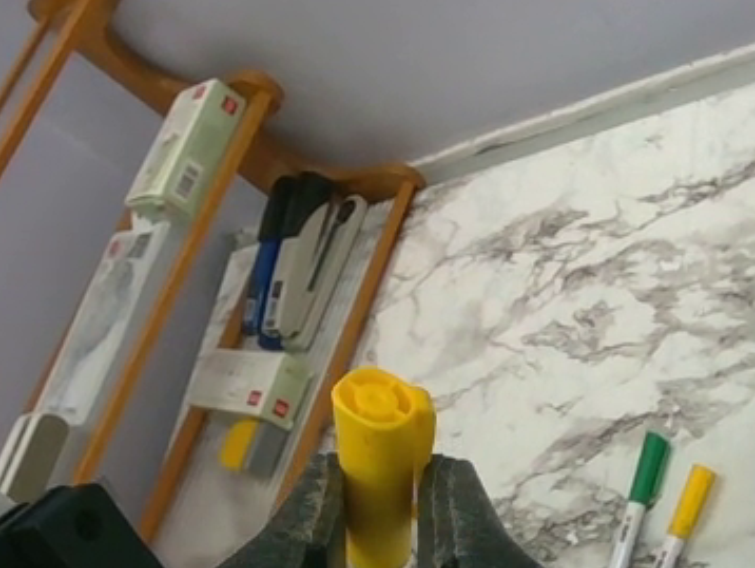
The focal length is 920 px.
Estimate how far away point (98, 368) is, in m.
0.681
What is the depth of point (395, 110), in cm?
75.3
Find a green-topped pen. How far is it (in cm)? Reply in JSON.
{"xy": [654, 446], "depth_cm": 51.1}
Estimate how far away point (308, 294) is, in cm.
77.7
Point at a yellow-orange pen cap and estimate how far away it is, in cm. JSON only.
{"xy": [699, 484], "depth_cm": 48.3}
